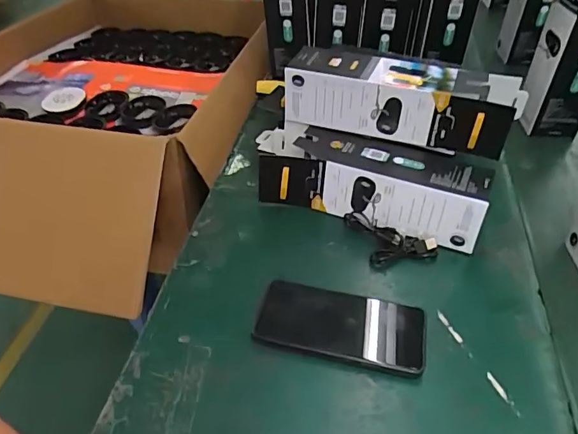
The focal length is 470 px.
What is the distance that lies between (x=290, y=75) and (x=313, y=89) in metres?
0.034

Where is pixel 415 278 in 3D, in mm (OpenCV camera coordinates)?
(139, 68, 526)

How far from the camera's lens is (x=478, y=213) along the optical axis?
51.9cm

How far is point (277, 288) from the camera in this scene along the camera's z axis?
1.668 feet

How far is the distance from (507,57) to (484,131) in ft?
1.735

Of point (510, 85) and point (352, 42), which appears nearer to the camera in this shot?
point (510, 85)

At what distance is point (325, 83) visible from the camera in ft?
1.935

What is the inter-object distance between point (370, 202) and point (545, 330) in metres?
0.223

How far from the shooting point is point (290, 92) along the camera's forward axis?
0.608 metres

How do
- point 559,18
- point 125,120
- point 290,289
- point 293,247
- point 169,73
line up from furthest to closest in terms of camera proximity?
point 169,73 > point 125,120 > point 559,18 > point 293,247 > point 290,289

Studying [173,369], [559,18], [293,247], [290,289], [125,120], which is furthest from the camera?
[125,120]

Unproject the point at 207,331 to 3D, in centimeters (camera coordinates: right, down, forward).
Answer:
(-8.3, 11.6, 47.7)

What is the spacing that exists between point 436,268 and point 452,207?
0.243 ft

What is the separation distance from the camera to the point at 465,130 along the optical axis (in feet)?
1.847

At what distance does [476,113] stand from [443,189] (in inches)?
3.75

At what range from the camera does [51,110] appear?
905 mm

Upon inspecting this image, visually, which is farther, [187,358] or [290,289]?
[290,289]

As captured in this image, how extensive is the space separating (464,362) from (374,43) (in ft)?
1.738

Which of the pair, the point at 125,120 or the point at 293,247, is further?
the point at 125,120

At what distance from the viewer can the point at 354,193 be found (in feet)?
1.881

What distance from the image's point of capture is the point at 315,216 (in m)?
0.601

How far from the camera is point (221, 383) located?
0.434 m

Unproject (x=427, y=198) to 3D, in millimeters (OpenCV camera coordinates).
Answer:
(156, -20, 536)
